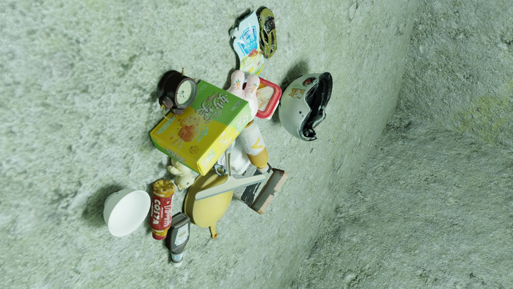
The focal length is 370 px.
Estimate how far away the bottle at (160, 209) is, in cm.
100.2
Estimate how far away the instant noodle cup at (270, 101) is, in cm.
117.8
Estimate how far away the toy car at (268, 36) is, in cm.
110.2
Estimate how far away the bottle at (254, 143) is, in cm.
117.1
